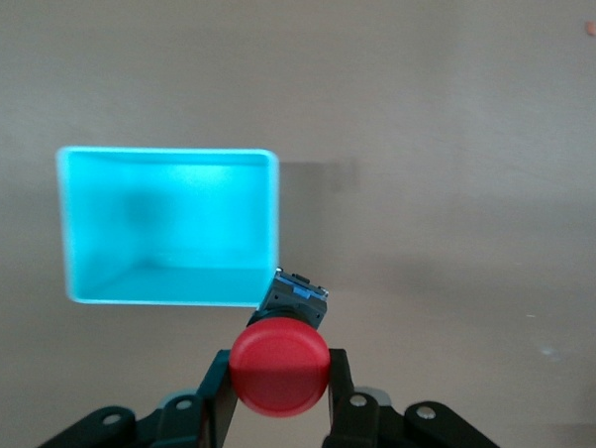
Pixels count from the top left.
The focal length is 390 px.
Is the red button at (279,367) more in the foreground than point (435,266)? Reply YES or NO. YES
How far away from the viewer does the cyan tray at (165,228) sit in inches? Answer in a sentence. It's about 13.0 in away.
What distance is point (23,342) from the camera at in inches? Tell me briefly. Roughly 13.7 in.
Does point (392,44) sit beyond the 6 in mark from the camera? Reply YES or NO. YES
Could you tell me how far apart the red button at (279,367) and point (392,44) really are in inches? Tell me briefly. ~10.6 in
how far apart the cyan tray at (165,228) and point (313,411)
Use inches. Tell me briefly. Roughly 8.4 in in a straight line.
Report the depth value at point (38,5). Use inches. Answer in a sentence. Point (38,5) sits about 12.2 in away.
Range to point (471,418) in inches? Answer in a sentence. It's 13.8 in away.
